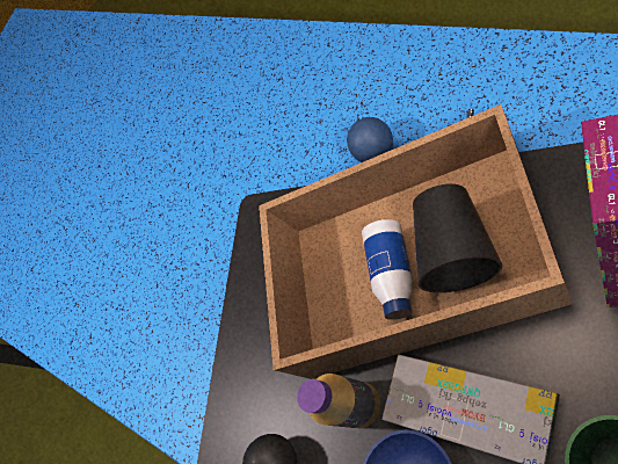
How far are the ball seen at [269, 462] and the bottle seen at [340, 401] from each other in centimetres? 11.3
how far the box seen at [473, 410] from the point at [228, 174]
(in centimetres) 49.5
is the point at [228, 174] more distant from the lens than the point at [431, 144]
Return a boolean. True
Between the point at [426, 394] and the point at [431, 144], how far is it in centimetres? 26.1
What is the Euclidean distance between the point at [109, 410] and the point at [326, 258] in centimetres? 37.7
